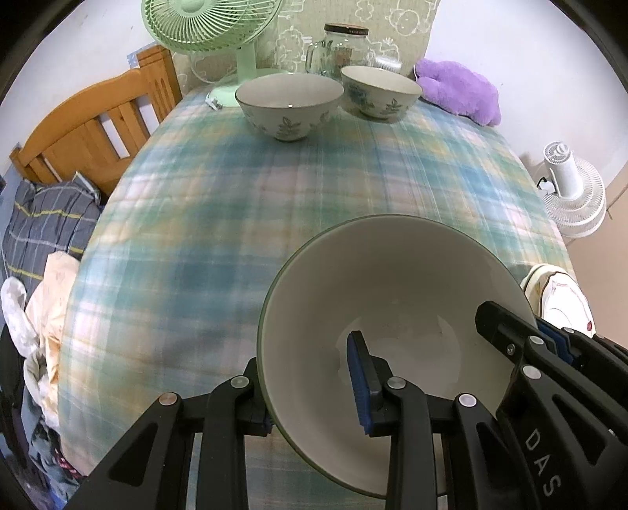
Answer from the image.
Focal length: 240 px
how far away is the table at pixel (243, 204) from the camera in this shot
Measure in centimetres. 21.9 cm or so.
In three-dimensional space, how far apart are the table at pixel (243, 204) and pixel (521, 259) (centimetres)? roughly 32.4 cm
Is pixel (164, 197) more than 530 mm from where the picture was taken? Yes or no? No
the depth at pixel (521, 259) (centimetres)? It's roughly 21.6 cm from the lens.
